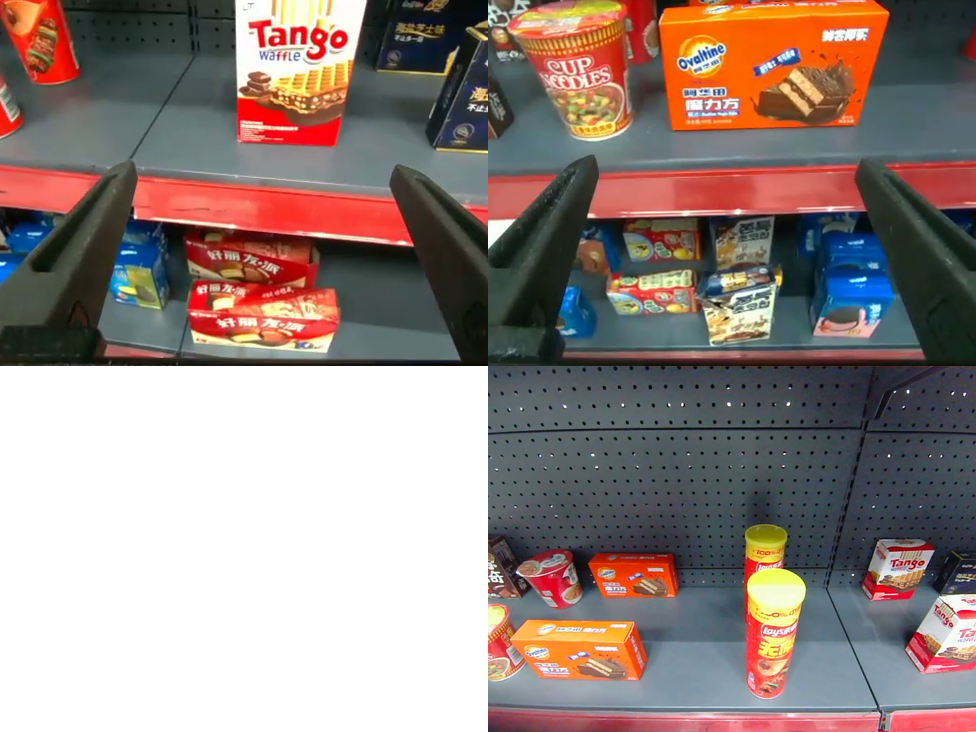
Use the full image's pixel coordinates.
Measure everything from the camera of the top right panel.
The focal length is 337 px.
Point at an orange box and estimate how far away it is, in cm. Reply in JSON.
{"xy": [771, 62], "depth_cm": 27.5}
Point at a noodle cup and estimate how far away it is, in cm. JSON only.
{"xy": [571, 66], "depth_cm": 26.3}
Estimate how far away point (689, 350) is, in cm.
56.8
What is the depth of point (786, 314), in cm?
60.6
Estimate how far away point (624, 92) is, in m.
0.303
